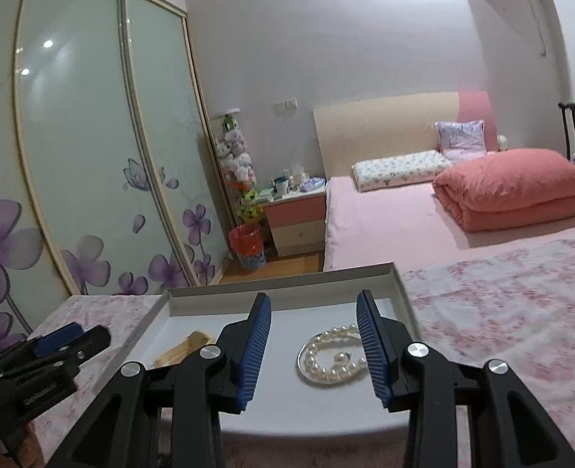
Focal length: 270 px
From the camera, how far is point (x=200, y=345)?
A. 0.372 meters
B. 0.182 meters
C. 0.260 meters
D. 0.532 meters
C
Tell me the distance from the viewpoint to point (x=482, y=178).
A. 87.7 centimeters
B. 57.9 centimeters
A
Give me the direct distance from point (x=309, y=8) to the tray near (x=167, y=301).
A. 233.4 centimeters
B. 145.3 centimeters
A
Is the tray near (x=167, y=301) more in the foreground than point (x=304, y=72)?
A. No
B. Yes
B
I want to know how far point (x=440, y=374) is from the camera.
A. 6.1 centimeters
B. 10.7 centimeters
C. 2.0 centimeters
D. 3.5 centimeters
A
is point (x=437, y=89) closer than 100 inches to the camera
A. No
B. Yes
B
